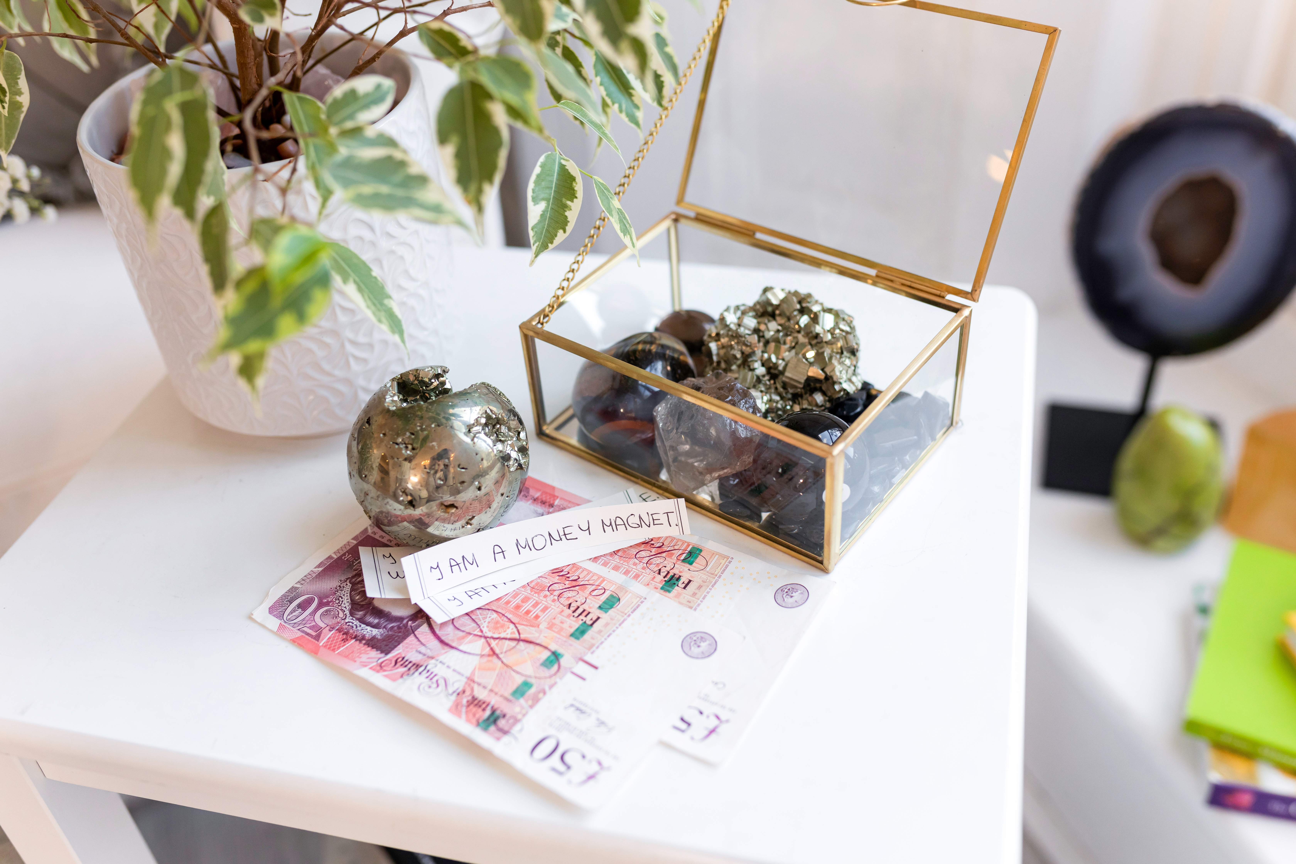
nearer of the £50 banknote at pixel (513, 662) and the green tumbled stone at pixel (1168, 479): The £50 banknote
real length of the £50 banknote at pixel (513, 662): 14.3 cm
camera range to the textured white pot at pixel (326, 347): 51.4 cm
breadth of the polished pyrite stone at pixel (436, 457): 6.1 cm
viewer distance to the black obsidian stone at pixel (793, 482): 47.1 cm
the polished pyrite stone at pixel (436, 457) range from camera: 46.1 cm
